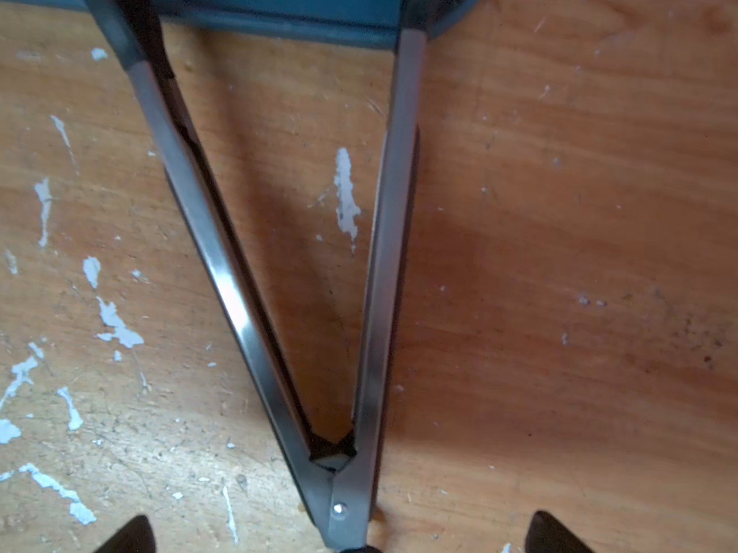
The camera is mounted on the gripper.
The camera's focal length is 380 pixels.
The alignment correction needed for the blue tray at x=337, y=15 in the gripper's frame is 0.3 cm left and 11.4 cm up.
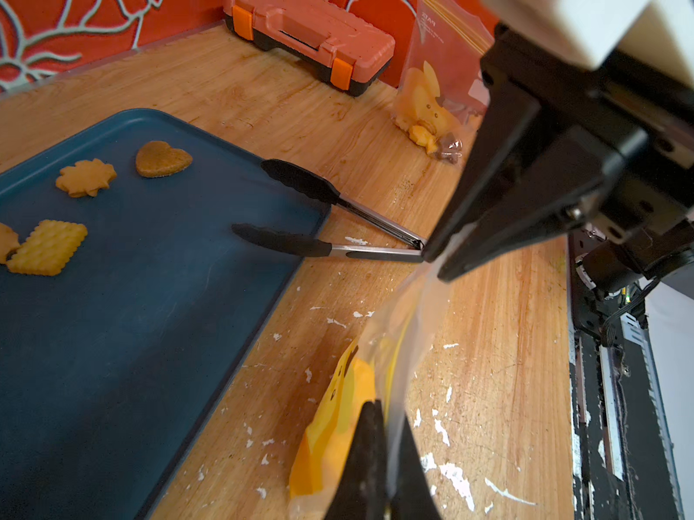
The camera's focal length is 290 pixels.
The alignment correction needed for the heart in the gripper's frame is 25.0 cm left and 2.7 cm up.
